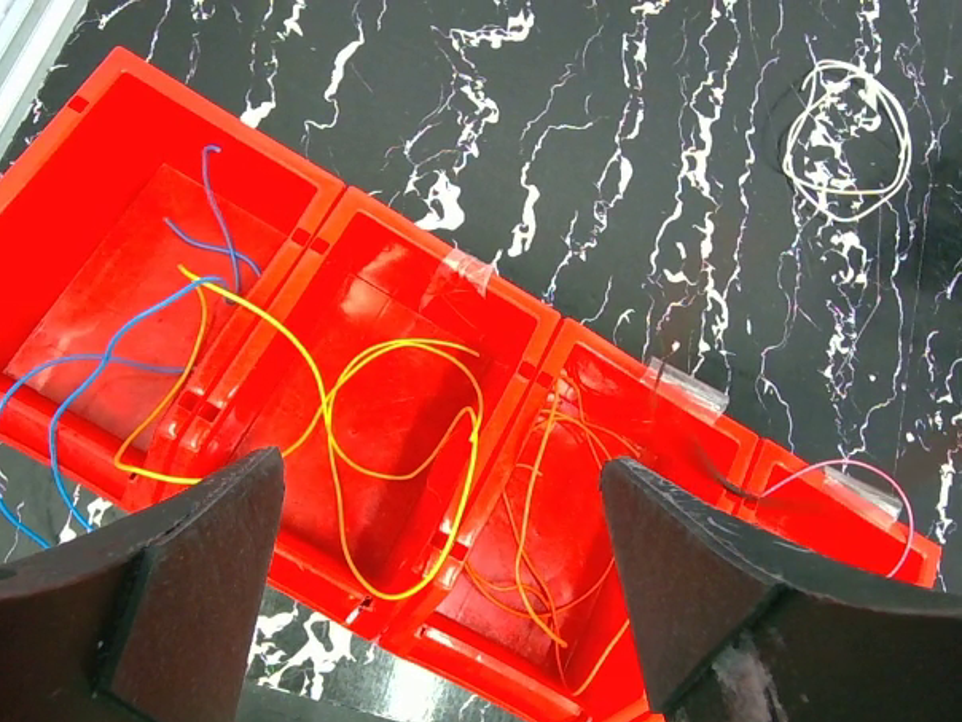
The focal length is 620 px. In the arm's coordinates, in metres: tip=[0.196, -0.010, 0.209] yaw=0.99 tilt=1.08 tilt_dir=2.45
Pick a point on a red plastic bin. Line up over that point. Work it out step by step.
Red plastic bin: at (64, 251)
Spot straight below the gripper: (373, 493)
Error right in the picture ≈ -0.160 m
Error up in the picture ≈ 0.115 m
Picture right, in the arm's axes = (cos(yaw), sin(yaw)) = (cos(0.99), sin(0.99)) = (0.549, 0.836)
Picture up, in the arm's axes = (-sin(yaw), cos(yaw)) = (-0.836, 0.549)
Move = error right · picture right + error up · picture up = -0.160 · (0.549, 0.836) + 0.115 · (-0.836, 0.549) = (-0.184, -0.071) m
New position = tip + move = (0.196, -0.010) + (-0.184, -0.071) = (0.012, -0.081) m
Length of the move = √((-0.184)² + (-0.071)²) = 0.197 m
Lined up to begin with (within 0.02 m)? 0.197 ≥ 0.02, so no
